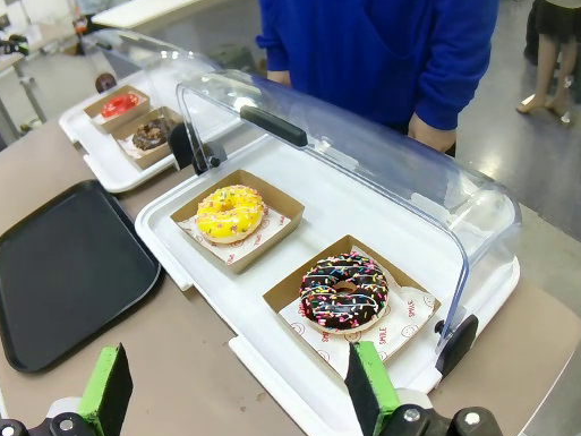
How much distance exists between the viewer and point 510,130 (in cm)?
187.7

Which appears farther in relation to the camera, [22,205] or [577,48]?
[577,48]

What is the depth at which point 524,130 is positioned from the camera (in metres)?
1.866

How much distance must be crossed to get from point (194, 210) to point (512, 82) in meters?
2.391

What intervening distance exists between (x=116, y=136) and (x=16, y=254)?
32.6 centimetres

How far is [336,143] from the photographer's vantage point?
0.359 metres

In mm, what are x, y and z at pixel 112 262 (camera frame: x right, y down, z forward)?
(-259, 65, 558)

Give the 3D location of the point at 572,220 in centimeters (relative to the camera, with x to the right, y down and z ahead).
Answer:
(116.6, 0.5, 141.2)

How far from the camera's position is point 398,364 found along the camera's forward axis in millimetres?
386

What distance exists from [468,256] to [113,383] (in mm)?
250

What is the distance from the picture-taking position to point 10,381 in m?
0.429

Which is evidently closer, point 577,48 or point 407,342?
point 407,342

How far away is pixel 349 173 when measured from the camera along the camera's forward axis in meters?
0.342

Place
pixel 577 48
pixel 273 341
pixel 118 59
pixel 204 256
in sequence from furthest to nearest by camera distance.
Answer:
1. pixel 577 48
2. pixel 118 59
3. pixel 204 256
4. pixel 273 341

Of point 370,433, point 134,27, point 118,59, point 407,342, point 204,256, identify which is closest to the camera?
point 370,433

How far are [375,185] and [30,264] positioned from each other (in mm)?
572

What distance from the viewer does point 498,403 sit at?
0.341 m

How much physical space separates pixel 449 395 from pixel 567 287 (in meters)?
1.181

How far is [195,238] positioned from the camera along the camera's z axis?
1.786ft

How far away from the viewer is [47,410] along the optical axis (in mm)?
399

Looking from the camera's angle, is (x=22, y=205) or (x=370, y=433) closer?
(x=370, y=433)

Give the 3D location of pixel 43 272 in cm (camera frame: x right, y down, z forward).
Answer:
(-39.1, 8.6, 56.5)

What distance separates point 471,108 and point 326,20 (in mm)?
1805
